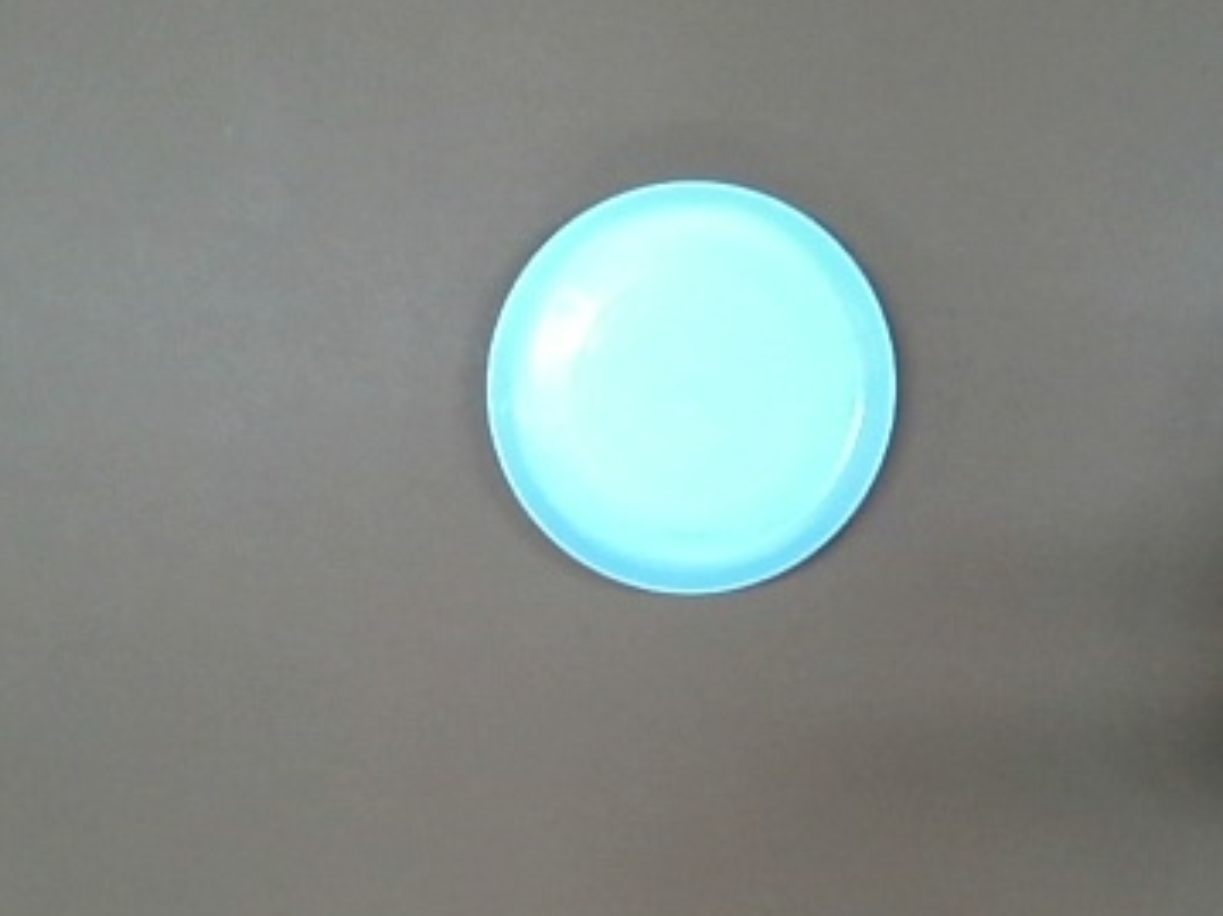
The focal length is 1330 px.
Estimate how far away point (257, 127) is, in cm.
61.1
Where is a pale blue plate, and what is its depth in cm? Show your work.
Position in the image: (693, 349)
Edges: (691, 182), (691, 594)
Apparent size = 594 - 182 = 412 px
Physical size ≈ 18.7 cm
Distance from the camera = focal length · physical size / apparent size = 1330 · 18.7 / 412 = 60.4 cm
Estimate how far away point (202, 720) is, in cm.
65.1
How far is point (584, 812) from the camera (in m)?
0.649
